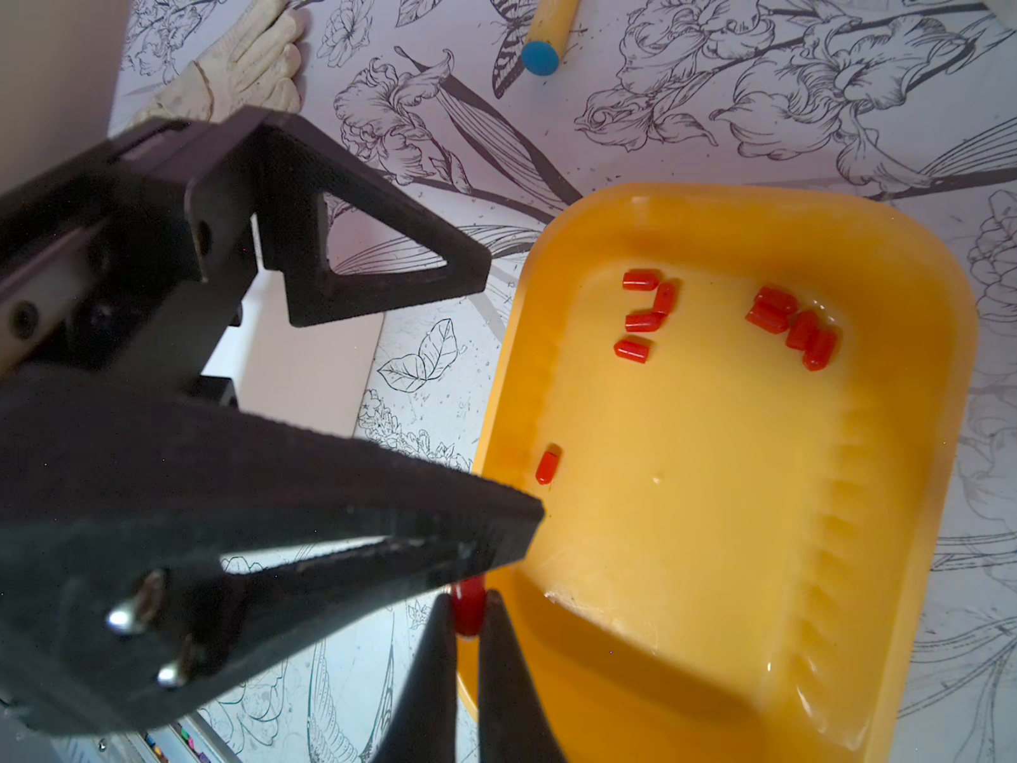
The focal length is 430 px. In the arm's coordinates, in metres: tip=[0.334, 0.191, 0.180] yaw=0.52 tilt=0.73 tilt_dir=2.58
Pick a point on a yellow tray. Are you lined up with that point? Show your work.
Yellow tray: at (955, 371)
Where the gripper would land, going straight down: (467, 619)
Gap right in the picture: about 0.136 m
Gap up in the picture: about 0.060 m
Picture right, in the arm's axes = (cos(yaw), sin(yaw)) = (cos(0.52), sin(0.52)) = (0.868, 0.497)
Picture up, in the arm's axes = (-sin(yaw), cos(yaw)) = (-0.497, 0.868)
Move = gap right * picture right + gap up * picture up = 0.136 * (0.868, 0.497) + 0.060 * (-0.497, 0.868) = (0.088, 0.120) m
New position = tip + move = (0.334, 0.191) + (0.088, 0.120) = (0.422, 0.311) m
Length of the move = sqrt(0.088^2 + 0.120^2) = 0.149 m
Lined up (within 0.02 m)? 0.149 >= 0.02, so no
